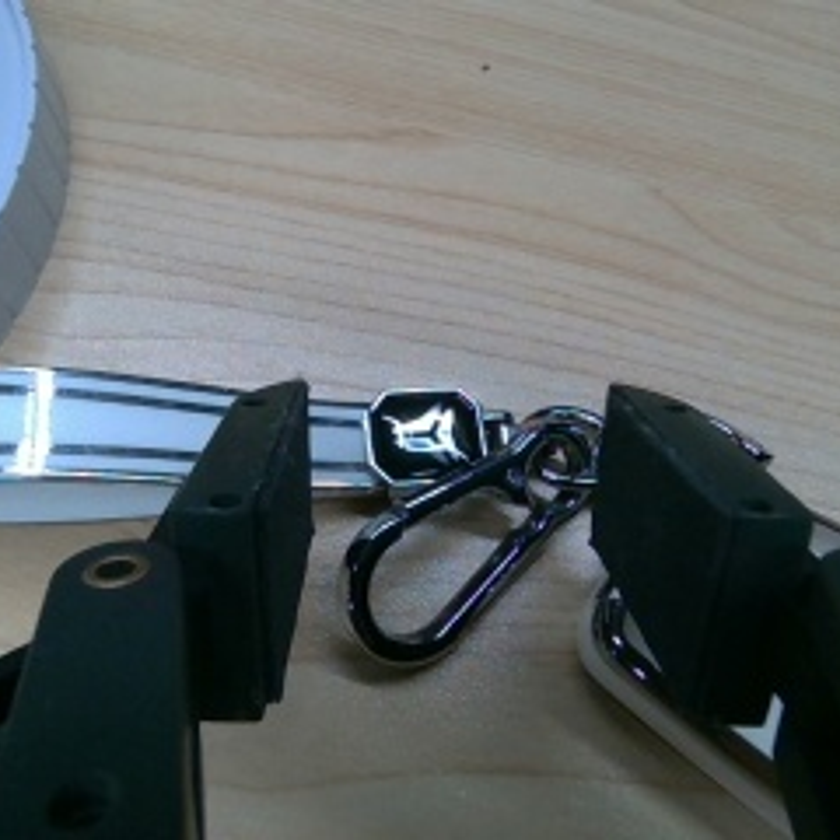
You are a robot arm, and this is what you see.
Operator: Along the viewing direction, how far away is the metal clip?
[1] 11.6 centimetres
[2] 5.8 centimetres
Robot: [1] 11.6 centimetres
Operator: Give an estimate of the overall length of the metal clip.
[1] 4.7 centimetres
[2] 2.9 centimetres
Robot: [1] 4.7 centimetres
